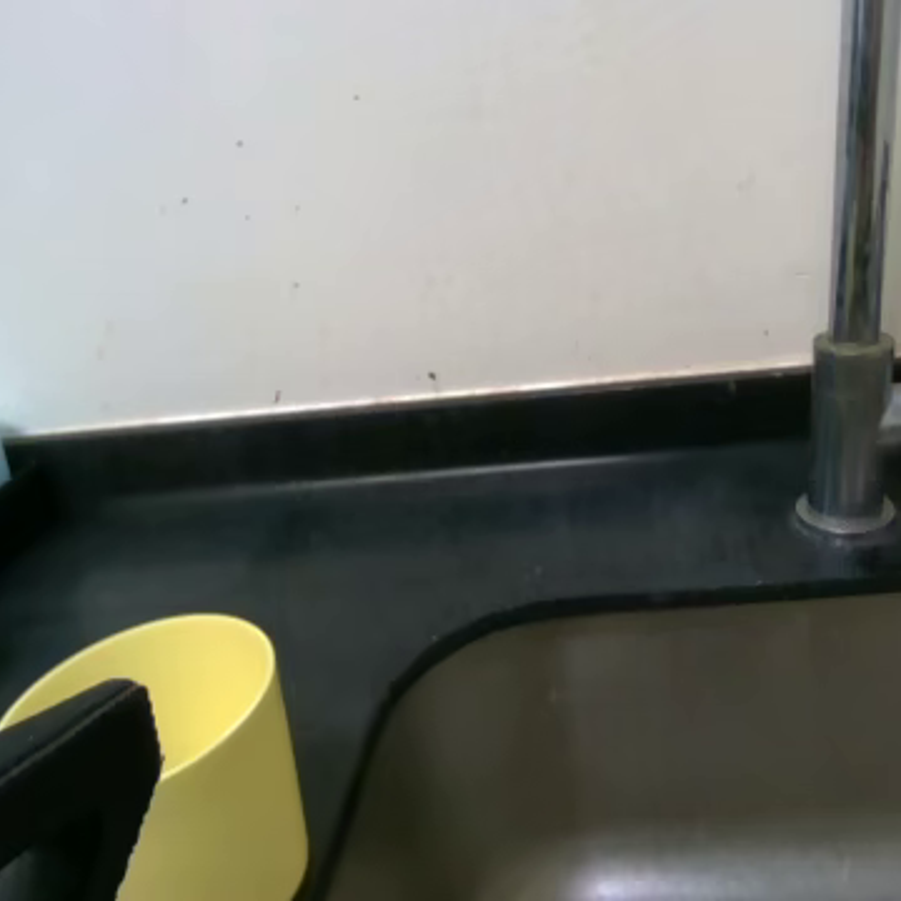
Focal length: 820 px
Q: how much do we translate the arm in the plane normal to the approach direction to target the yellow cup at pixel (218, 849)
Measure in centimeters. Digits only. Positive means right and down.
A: -9.1, +11.9
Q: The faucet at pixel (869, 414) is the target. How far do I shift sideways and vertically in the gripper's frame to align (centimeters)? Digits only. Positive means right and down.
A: +14.2, +8.7
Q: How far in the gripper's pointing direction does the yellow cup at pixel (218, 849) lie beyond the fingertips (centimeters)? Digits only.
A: 7.1
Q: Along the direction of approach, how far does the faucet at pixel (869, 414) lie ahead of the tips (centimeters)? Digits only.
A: 28.0
